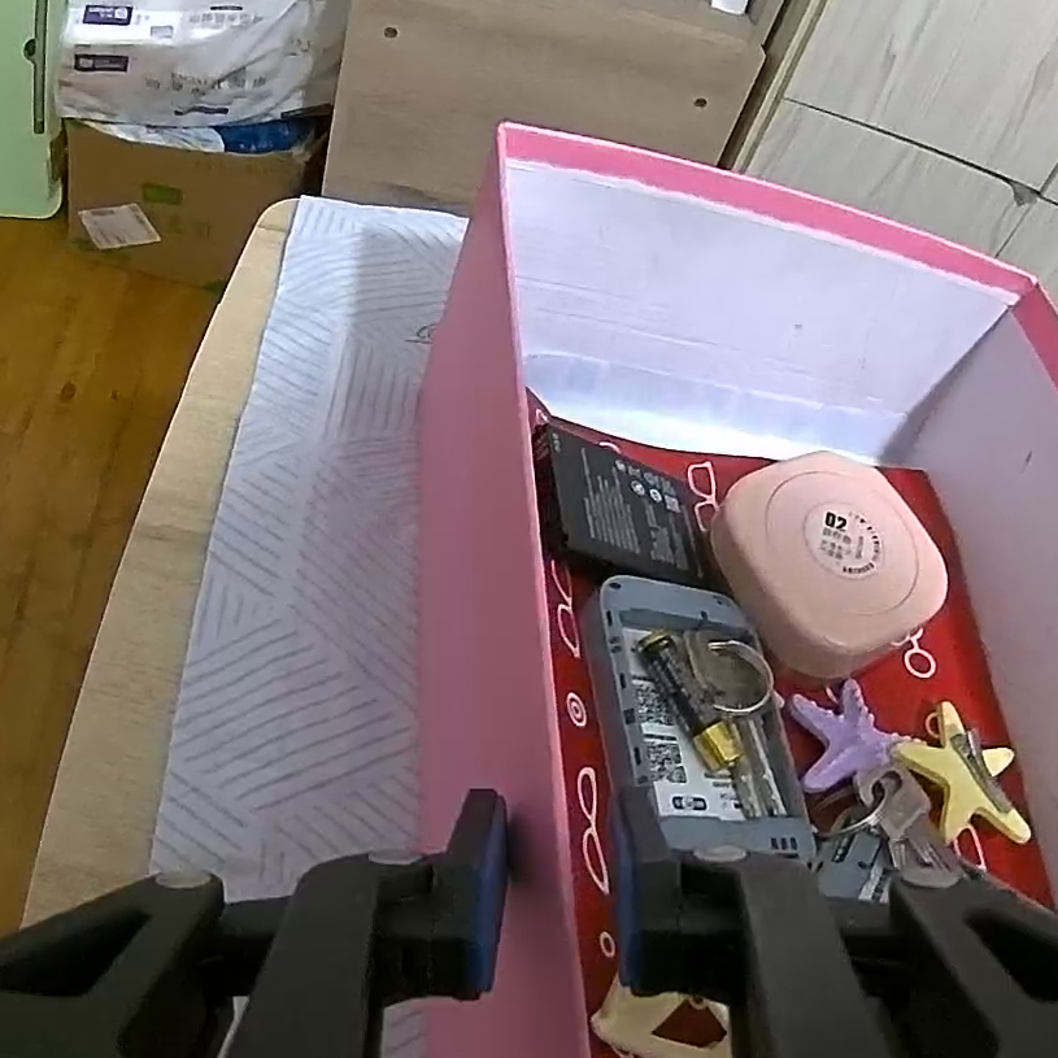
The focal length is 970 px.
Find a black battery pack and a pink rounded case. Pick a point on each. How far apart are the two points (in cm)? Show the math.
Black battery pack: at (610, 513), depth ≈ 30.0 cm
Pink rounded case: at (827, 561), depth ≈ 30.5 cm
Offset in the image plane ≈ 7.2 cm
Depth offset = 30.5 − 30.0 = 0.5 cm
Straight-line distance = √(offset in the image plane² + depth offset²) = √(7.2² + 0.5²) = 7.2 cm
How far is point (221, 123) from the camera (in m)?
1.140
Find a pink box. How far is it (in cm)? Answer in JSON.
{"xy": [667, 303], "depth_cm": 32.0}
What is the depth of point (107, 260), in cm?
128.9
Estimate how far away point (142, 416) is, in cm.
116.8
